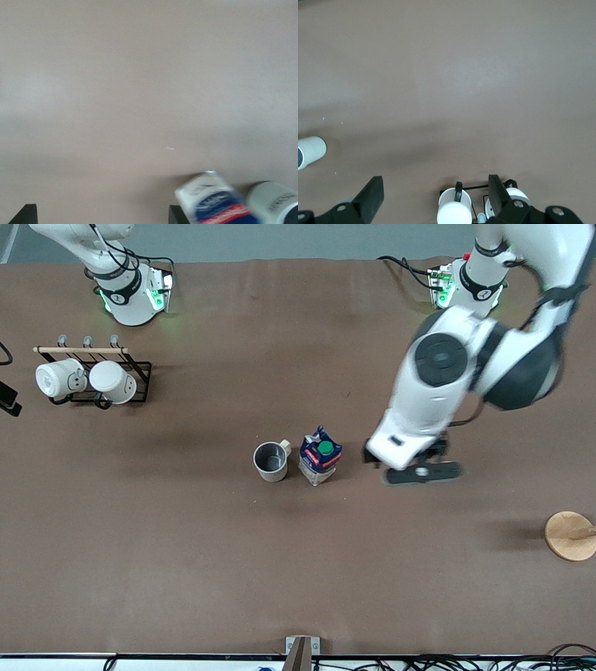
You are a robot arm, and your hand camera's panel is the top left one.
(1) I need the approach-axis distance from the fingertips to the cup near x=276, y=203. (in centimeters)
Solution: About 17.2 centimeters.
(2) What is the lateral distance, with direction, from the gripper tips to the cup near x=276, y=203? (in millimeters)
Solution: 256 millimeters to the right.
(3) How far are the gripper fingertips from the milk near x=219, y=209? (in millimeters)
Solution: About 206 millimeters.
